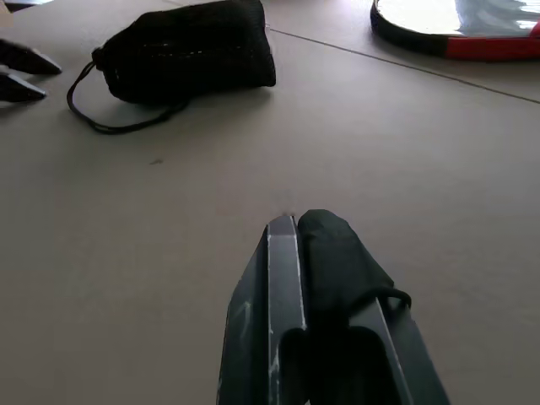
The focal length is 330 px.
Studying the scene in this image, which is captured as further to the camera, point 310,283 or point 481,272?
point 481,272

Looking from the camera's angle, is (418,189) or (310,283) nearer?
(310,283)

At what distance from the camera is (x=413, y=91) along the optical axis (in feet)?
0.772

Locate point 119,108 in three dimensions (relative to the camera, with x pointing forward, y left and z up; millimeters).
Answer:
(275, 120, 78)

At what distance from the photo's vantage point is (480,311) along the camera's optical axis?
0.416 feet

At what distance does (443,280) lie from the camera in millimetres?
138

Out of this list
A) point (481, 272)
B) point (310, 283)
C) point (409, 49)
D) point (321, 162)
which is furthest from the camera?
point (409, 49)

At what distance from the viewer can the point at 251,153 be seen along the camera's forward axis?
0.211m

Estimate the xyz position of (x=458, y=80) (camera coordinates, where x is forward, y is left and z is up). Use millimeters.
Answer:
(240, -140, 89)

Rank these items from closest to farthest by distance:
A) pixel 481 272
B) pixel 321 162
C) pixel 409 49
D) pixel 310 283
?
pixel 310 283, pixel 481 272, pixel 321 162, pixel 409 49

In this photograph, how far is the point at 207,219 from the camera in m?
0.178

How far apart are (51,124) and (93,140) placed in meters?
0.056

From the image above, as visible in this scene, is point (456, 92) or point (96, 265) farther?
point (456, 92)

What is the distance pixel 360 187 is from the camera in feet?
0.587

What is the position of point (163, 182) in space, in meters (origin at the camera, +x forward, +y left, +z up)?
(0.203, 0.061, 0.012)

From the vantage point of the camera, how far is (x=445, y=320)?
0.126m

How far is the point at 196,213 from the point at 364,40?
226mm

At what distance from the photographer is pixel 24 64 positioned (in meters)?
0.332

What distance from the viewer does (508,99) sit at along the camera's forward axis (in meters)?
0.216

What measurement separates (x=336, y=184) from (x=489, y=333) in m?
0.095

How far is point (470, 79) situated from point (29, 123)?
34.7 centimetres

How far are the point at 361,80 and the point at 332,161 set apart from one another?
0.314 ft
